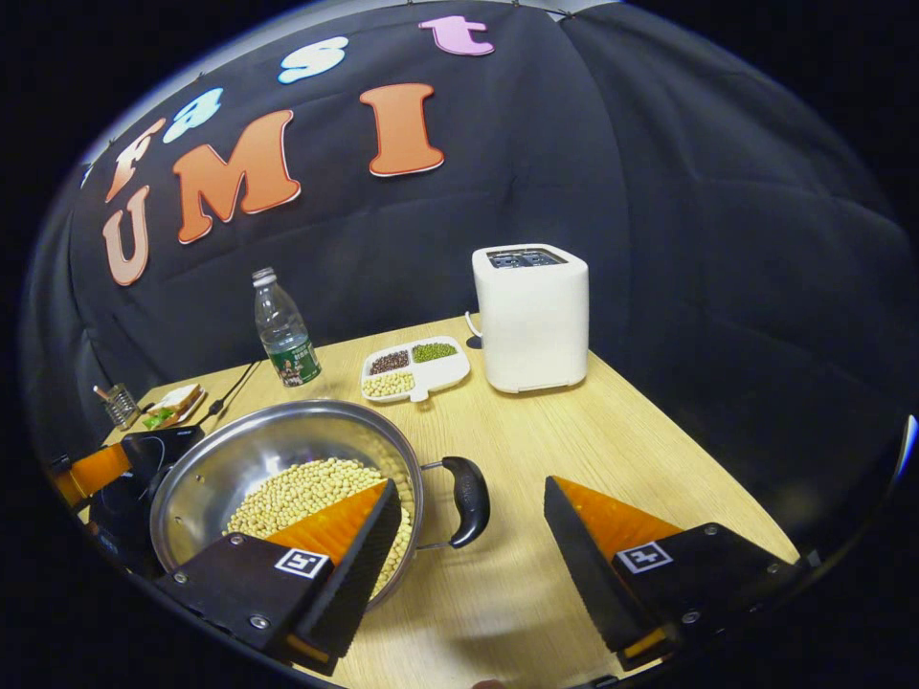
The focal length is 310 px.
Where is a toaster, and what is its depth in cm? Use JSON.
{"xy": [530, 278], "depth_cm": 30.2}
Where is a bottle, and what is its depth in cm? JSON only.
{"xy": [280, 322], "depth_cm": 33.2}
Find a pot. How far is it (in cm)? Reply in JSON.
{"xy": [301, 432], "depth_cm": 28.2}
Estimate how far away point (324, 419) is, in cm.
27.8
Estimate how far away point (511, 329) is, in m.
0.33
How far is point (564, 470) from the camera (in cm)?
24.8
